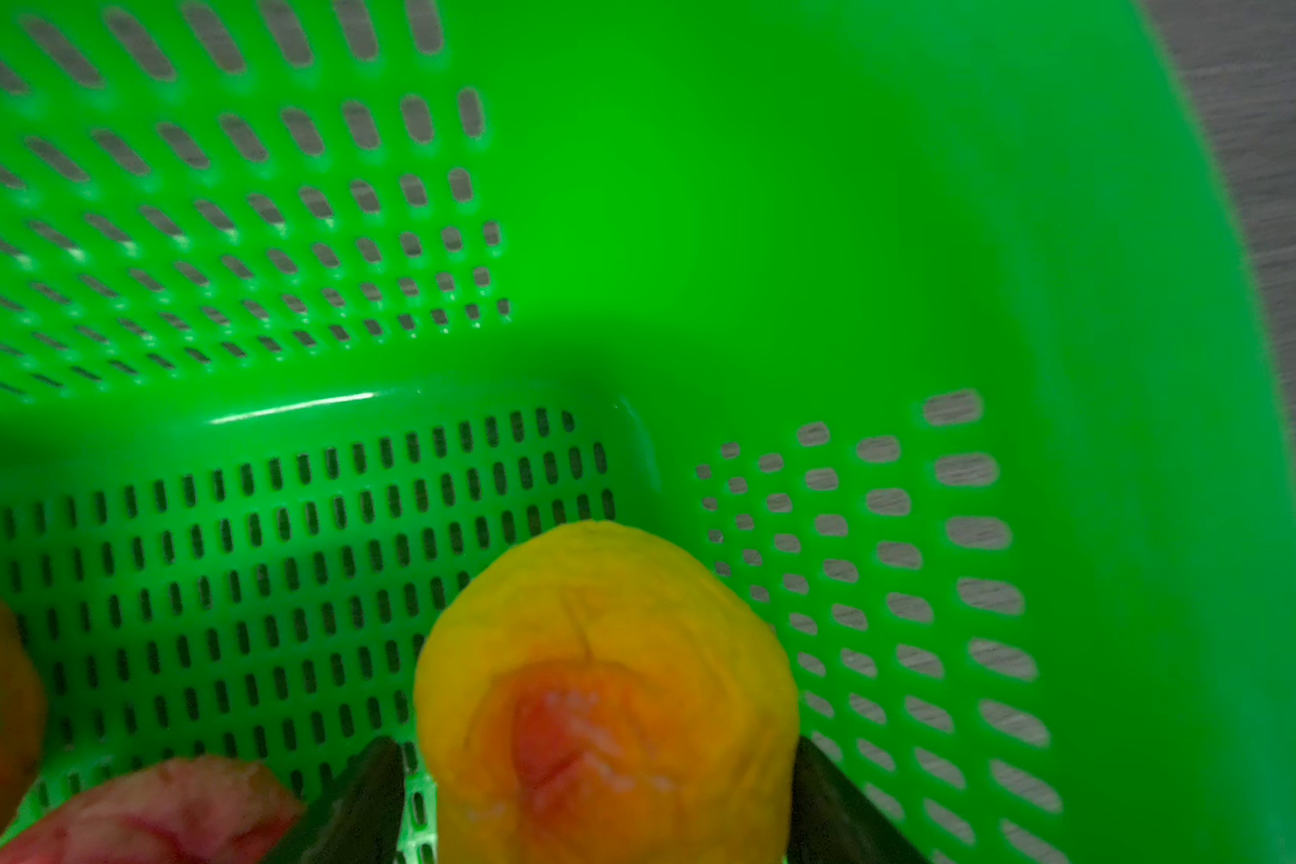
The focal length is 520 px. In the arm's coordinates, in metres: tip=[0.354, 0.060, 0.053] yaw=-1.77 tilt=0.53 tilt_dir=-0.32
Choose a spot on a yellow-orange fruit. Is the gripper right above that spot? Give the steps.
Yellow-orange fruit: pixel (608, 704)
Going straight down, the gripper lands at: (605, 759)
Error right in the picture ≈ -0.002 m
Error up in the picture ≈ 0.018 m
Picture right, in the arm's axes = (cos(yaw), sin(yaw)) = (cos(-1.77), sin(-1.77)) = (-0.198, -0.980)
Picture up, in the arm's axes = (-sin(yaw), cos(yaw)) = (0.980, -0.198)
Move = error right × picture right + error up × picture up = -0.002 × (-0.198, -0.980) + 0.018 × (0.980, -0.198) = (0.018, -0.002) m
New position = tip + move = (0.354, 0.060) + (0.018, -0.002) = (0.372, 0.058) m
Distance to move = √(0.018² + (-0.002)²) = 0.018 m
Lined up (within 0.02 m)? 0.018 < 0.02, so yes
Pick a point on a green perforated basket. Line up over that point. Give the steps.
Green perforated basket: pixel (1086, 238)
Going straight down, the gripper lands at: (605, 759)
Error right in the picture ≈ 0.039 m
Error up in the picture ≈ 0.067 m
Picture right, in the arm's axes = (cos(yaw), sin(yaw)) = (cos(-1.77), sin(-1.77)) = (-0.198, -0.980)
Picture up, in the arm's axes = (-sin(yaw), cos(yaw)) = (0.980, -0.198)
Move = error right × picture right + error up × picture up = 0.039 × (-0.198, -0.980) + 0.067 × (0.980, -0.198) = (0.058, -0.051) m
New position = tip + move = (0.354, 0.060) + (0.058, -0.051) = (0.412, 0.009) m
Distance to move = √(0.058² + (-0.051)²) = 0.077 m
Lined up before the move (within 0.02 m)? 0.077 ≥ 0.02, so no
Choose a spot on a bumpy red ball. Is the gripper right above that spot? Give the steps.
Bumpy red ball: pixel (126, 831)
Going straight down, the gripper lands at: (605, 759)
Error right in the picture ≈ -0.076 m
Error up in the picture ≈ -0.004 m
Picture right, in the arm's axes = (cos(yaw), sin(yaw)) = (cos(-1.77), sin(-1.77)) = (-0.198, -0.980)
Picture up, in the arm's axes = (-sin(yaw), cos(yaw)) = (0.980, -0.198)
Move = error right × picture right + error up × picture up = -0.076 × (-0.198, -0.980) + (-0.004) × (0.980, -0.198) = (0.011, 0.075) m
New position = tip + move = (0.354, 0.060) + (0.011, 0.075) = (0.365, 0.135) m
Distance to move = √(0.011² + 0.075²) = 0.076 m
Lined up (within 0.02 m)? 0.076 ≥ 0.02, so no
